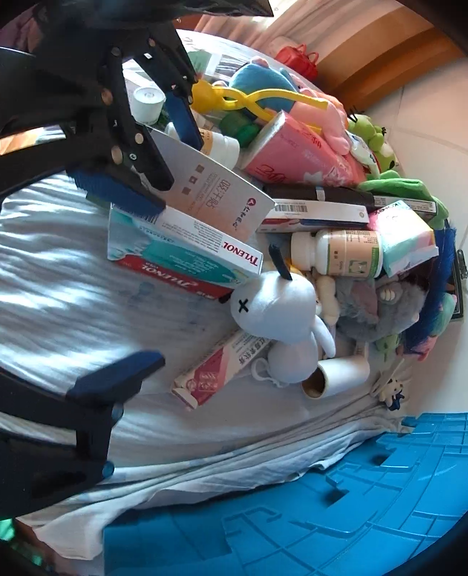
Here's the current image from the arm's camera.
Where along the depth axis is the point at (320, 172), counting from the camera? Approx. 0.219 meters
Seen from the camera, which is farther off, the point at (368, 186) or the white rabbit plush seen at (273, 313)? The point at (368, 186)
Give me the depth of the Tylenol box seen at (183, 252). Approx. 0.141 meters
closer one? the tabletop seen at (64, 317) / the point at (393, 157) The tabletop seen at (64, 317)
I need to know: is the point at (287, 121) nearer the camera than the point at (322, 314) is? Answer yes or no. Yes
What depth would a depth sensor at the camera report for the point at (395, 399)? Approx. 0.292 meters
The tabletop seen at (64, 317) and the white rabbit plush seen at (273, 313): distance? Approx. 0.161 meters
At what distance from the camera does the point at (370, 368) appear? Approx. 0.303 meters
